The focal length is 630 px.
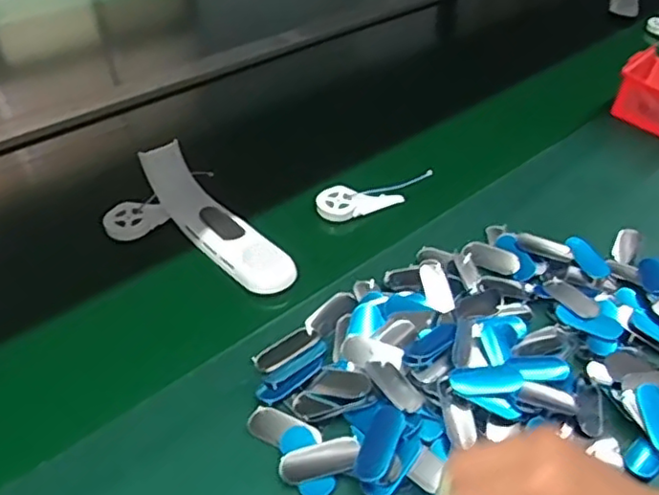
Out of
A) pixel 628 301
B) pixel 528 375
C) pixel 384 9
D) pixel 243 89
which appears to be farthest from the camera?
pixel 243 89

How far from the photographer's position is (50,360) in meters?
0.73

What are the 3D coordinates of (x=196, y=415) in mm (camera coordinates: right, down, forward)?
(-99, 127, 493)

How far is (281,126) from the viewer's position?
7.427 feet

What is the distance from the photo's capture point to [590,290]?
0.57 meters

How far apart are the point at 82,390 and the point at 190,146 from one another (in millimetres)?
1609

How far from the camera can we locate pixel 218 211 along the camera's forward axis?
0.66 m

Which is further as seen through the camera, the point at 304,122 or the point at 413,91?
the point at 304,122

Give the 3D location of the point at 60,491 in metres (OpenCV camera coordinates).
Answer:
(-0.179, 0.164, 0.448)

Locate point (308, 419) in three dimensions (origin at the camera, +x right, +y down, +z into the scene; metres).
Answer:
(-0.015, 0.132, 0.487)

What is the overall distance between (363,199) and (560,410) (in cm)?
31.1

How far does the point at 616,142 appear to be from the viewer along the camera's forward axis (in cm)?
74.7

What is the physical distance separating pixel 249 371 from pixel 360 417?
10.1 cm

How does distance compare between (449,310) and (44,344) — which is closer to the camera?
(449,310)

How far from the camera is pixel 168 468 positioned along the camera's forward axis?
1.515 ft

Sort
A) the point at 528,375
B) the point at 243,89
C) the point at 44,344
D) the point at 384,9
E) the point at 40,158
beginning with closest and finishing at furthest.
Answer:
the point at 528,375
the point at 44,344
the point at 384,9
the point at 40,158
the point at 243,89

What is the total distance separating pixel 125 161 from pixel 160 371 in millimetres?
1339

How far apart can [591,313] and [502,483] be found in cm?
28.4

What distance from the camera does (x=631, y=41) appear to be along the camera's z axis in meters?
0.99

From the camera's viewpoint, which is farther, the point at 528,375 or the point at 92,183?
the point at 92,183

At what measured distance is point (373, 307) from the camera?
0.53m

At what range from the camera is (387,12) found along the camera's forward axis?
1216 mm

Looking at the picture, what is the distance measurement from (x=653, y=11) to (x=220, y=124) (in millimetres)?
1510
